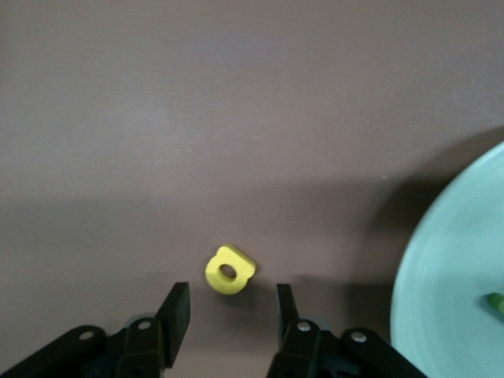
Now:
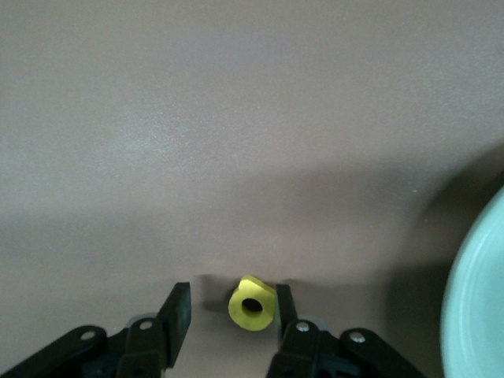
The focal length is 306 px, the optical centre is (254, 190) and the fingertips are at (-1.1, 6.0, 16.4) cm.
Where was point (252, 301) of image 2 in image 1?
[228, 267]
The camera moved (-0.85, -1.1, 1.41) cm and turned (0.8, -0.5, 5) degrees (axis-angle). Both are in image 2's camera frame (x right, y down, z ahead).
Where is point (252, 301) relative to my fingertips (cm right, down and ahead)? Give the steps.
Match in image 1: (228, 267)
Lens distortion: small
Corrected for the turn = (228, 267) rotated by (-0.8, 0.5, -5) degrees = (238, 273)
Shift in y = 273 - 301 = -28 px
Pixels from centre = 273 - 190 = 83 px
Depth = (focal length × move down - pixels from centre × move ahead) / shift = (306 × (-1.1) - 83 × 1.41) / (-28) = (-336.6 - 117.03) / (-28) = -453.63 / (-28) = 16.2 cm
Right of the camera = (x - centre x) × depth / focal length = (252 - 254) × 16.2 / 306 = -0.1 cm
Down from the camera = (y - centre y) × depth / focal length = (301 - 190) × 16.2 / 306 = 5.9 cm
From the fingertips = (right, down, depth) - fingertips = (-0.1, 5.9, 16.2) - (-1.1, 6.0, 16.4) = (1.0, -0.1, -0.2) cm
Between the fingers? yes
